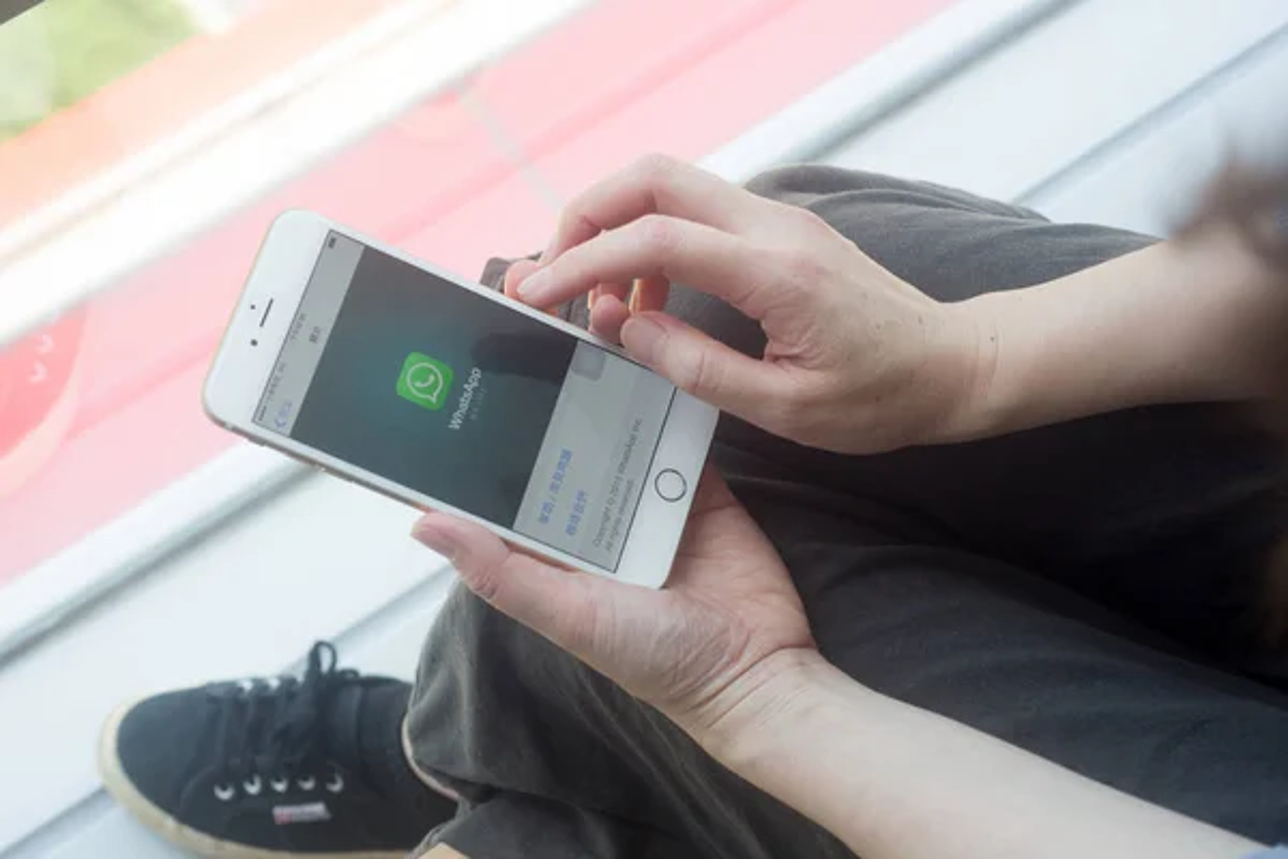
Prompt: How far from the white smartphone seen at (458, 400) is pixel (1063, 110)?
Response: 38.0 cm

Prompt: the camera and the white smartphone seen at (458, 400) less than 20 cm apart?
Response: Nope

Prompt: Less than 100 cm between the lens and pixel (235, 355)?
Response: Yep

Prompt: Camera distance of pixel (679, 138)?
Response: 76.6 cm

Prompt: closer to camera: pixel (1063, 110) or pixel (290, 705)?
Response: Pixel (290, 705)

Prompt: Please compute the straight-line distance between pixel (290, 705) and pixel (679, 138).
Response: 30.4 cm

